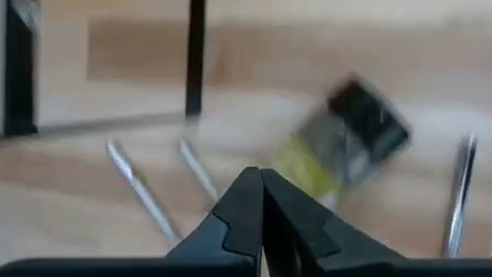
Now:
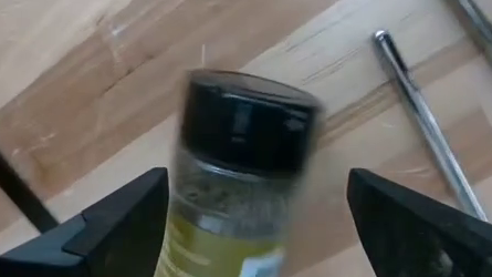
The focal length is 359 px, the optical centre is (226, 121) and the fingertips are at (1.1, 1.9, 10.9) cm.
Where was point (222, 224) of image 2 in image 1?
[325, 152]
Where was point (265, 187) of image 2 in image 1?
[359, 147]
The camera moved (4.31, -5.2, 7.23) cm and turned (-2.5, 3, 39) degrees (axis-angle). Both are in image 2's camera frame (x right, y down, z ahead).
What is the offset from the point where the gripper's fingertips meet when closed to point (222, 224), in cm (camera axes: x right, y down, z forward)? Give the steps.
Match in image 1: (325, 152)
Lens distortion: small
Corrected for the turn = (325, 152) rotated by (2.5, -3, -39) degrees = (299, 75)
Parallax in y = 75 - 224 = -149 px
Pixels from centre = 75 - 121 = -46 px
Depth = (focal length * move down - pixels from centre * move ahead) / parallax = (359 * (-5.2) - (-46) * 7.23) / (-149) = (-1866.8 - (-332.58)) / (-149) = -1534.22 / (-149) = 10.3 cm
Right of the camera = (x - centre x) * depth / focal length = (222 - 226) * 10.3 / 359 = -0.1 cm
Down from the camera = (y - centre y) * depth / focal length = (224 - 121) * 10.3 / 359 = 3.0 cm
From the fingertips = (right, down, depth) - fingertips = (-0.1, 3.0, 10.3) - (1.1, 1.9, 10.9) = (-1.2, 1.1, -0.6) cm
Would closing now pinch that exact spot? yes
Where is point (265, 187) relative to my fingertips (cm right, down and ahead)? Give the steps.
Match in image 1: (359, 147)
Lens distortion: small
Corrected for the turn = (359, 147) rotated by (2.5, -3, -39) degrees = (322, 50)
Parallax in y = 50 - 187 = -137 px
Pixels from centre = 50 - 121 = -71 px
Depth = (focal length * move down - pixels from centre * move ahead) / parallax = (359 * (-5.2) - (-71) * 7.23) / (-137) = (-1866.8 - (-513.33)) / (-137) = -1353.47 / (-137) = 9.9 cm
Right of the camera = (x - centre x) * depth / focal length = (265 - 226) * 9.9 / 359 = 1.1 cm
Down from the camera = (y - centre y) * depth / focal length = (187 - 121) * 9.9 / 359 = 1.8 cm
From the fingertips = (right, down, depth) - fingertips = (1.1, 1.8, 9.9) - (1.1, 1.9, 10.9) = (0.0, -0.1, -1.0) cm
Would closing now pinch that exact spot? yes
